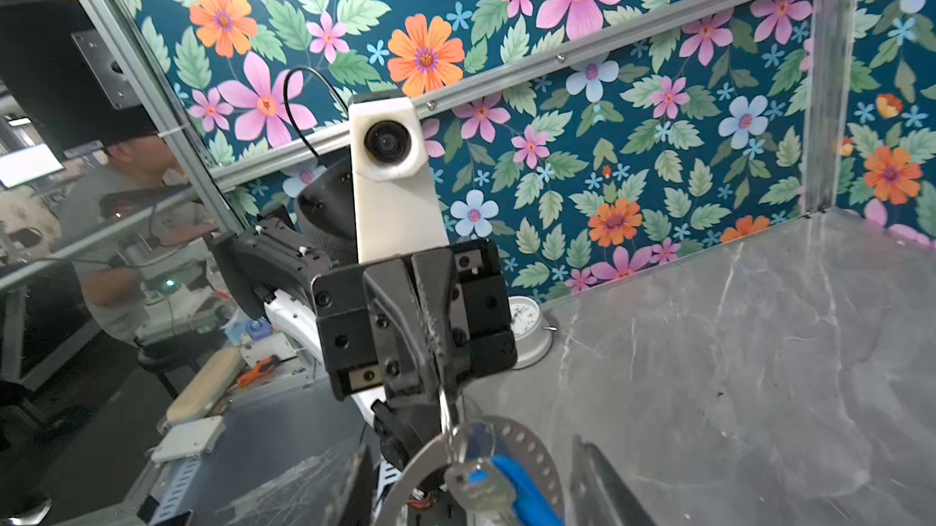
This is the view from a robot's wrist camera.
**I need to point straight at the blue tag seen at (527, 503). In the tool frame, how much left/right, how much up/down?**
1.8cm to the right, 3.2cm down

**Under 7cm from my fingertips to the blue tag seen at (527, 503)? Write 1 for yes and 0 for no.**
1

